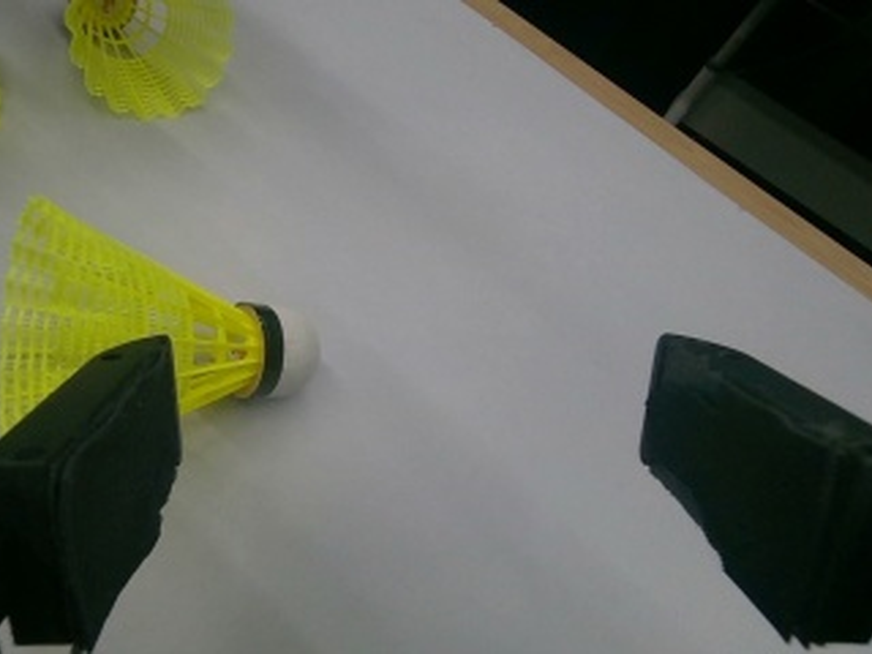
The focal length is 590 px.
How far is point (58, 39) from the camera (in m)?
0.25
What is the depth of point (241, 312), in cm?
16.0
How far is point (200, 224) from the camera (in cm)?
21.3
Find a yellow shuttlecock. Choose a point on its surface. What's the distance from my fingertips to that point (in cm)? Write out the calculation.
Where the fingertips would meet: at (404, 372), depth ≈ 11.2 cm
Yellow shuttlecock: at (148, 44), depth ≈ 24.5 cm
Forward = object depth − fingertip depth = 24.5 − 11.2 = 13.3 cm
Right of the fingertips ≈ -9.6 cm
Down from the fingertips ≈ -12.6 cm
Straight-line distance = √(forward² + right² + down²) = √(13.3² + (-9.6)² + (-12.6)²) = 20.7 cm
